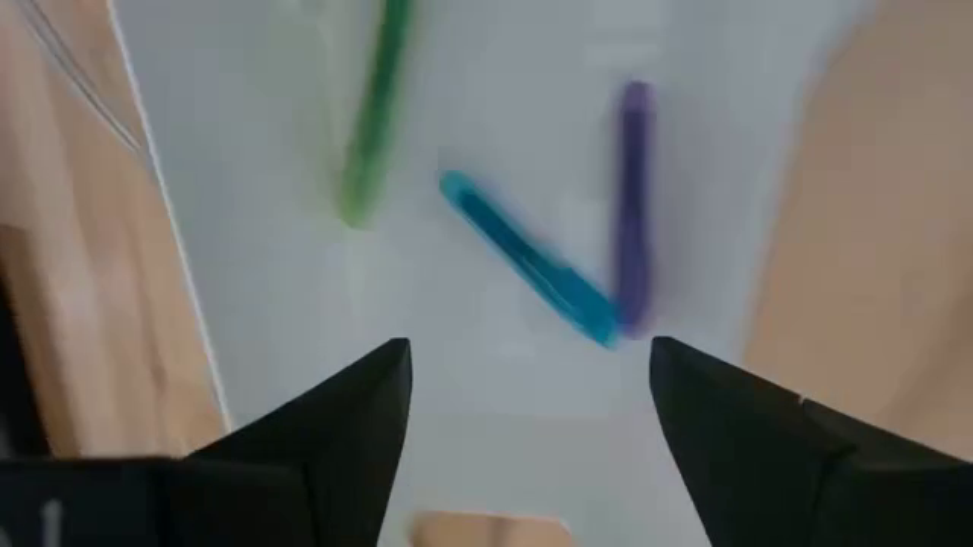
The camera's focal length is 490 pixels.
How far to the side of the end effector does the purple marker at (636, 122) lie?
Right by 3.7 cm.
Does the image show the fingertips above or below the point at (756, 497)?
Above.
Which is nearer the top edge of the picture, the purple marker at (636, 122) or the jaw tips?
The purple marker at (636, 122).
